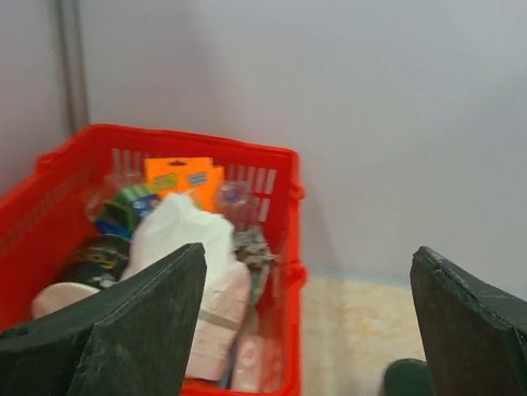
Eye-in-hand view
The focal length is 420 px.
Operator: How should I move, left or right, to get my gripper in line with the red basket seen at [9, 250]?
Robot: left
Operator: Along the gripper's forward direction, how far do the fingertips have left to the red basket seen at [9, 250] in cm? Just the number.
Robot: 15.7
